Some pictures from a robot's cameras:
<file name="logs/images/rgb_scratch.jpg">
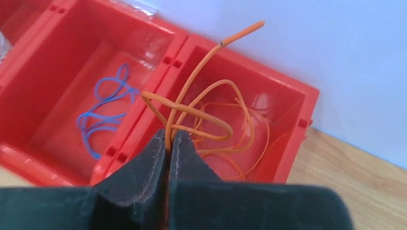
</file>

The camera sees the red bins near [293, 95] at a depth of 24.3 centimetres.
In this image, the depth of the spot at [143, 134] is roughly 21.2 centimetres.
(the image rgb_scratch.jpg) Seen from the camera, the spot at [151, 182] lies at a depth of 8.4 centimetres.
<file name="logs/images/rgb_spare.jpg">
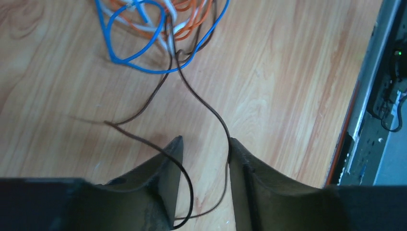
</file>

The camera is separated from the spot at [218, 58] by 17.8 centimetres.
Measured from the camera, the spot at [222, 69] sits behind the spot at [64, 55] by 6.0 centimetres.
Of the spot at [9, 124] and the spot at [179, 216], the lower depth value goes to the spot at [9, 124].
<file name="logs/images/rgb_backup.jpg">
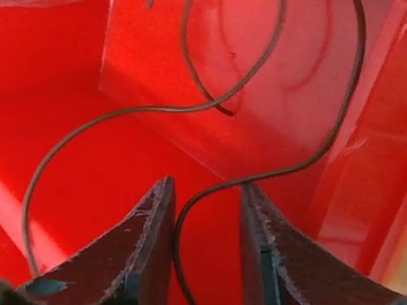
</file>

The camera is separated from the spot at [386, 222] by 12.3 centimetres.
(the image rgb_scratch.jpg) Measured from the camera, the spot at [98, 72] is 30.6 centimetres away.
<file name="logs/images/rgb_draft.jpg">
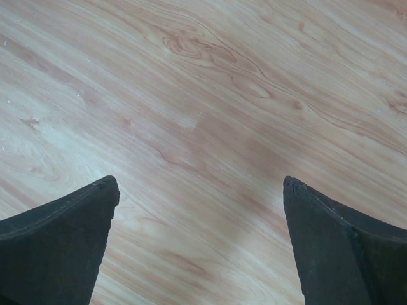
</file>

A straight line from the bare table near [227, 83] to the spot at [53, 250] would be 23.9 centimetres long.
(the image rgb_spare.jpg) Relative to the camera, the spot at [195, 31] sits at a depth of 16.4 centimetres.
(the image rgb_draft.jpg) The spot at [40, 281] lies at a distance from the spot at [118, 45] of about 27.0 centimetres.
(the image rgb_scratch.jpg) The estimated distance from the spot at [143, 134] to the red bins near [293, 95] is 12.7 centimetres.
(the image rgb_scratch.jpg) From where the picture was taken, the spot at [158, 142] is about 12.0 centimetres away.
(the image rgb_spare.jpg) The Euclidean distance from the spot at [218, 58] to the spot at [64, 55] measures 11.1 centimetres.
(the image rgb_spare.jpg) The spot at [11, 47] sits 11.0 centimetres from the camera.
